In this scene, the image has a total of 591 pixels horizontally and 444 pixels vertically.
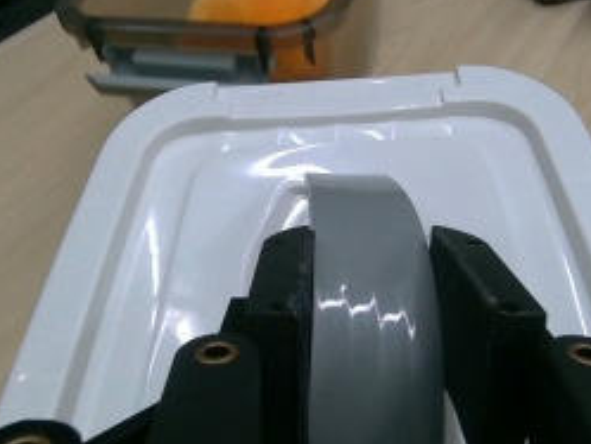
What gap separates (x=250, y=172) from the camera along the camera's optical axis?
7.13 inches

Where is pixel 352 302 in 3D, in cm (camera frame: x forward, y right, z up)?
(8.7, 1.0, -1.4)

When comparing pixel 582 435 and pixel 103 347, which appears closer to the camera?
pixel 582 435

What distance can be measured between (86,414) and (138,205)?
0.075 m

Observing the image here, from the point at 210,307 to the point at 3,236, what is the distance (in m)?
0.280

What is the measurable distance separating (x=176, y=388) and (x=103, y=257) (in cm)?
10.0

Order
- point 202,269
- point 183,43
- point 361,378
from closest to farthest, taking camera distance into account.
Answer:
point 361,378 < point 202,269 < point 183,43

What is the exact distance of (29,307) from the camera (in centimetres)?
32.0

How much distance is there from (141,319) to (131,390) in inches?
0.92

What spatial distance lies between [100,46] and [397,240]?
239 millimetres

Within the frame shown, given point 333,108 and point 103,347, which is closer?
point 103,347

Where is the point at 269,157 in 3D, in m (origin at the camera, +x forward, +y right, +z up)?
(0.184, -0.009, 0.023)

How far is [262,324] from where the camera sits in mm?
73

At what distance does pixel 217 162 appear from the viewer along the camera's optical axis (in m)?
0.185

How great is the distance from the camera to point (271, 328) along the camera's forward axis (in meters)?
0.073

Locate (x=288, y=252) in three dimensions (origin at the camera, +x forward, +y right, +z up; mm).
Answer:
(91, -1, -5)

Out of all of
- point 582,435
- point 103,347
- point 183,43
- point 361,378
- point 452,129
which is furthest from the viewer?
point 183,43

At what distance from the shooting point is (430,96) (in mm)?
184

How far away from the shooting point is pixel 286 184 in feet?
0.578

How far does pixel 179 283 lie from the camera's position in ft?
0.501

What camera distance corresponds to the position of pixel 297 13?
0.331 meters

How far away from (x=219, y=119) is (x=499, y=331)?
0.469ft

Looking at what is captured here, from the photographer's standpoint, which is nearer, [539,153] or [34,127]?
[539,153]
